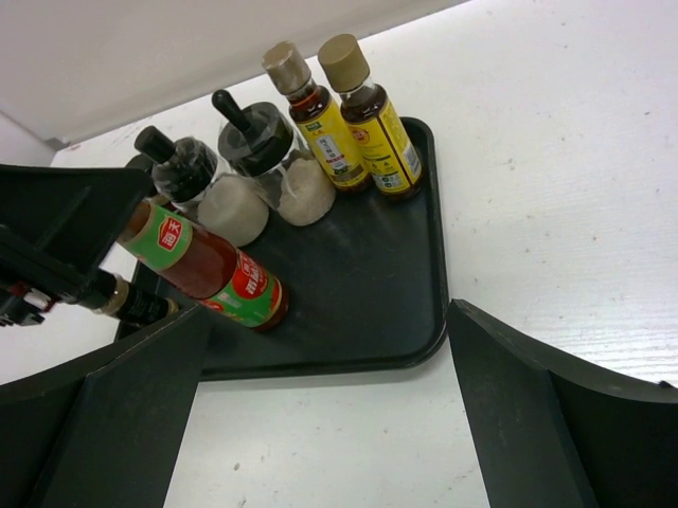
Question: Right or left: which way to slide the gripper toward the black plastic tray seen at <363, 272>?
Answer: Right.

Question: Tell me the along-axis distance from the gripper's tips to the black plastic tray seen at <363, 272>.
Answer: Approximately 144 mm.

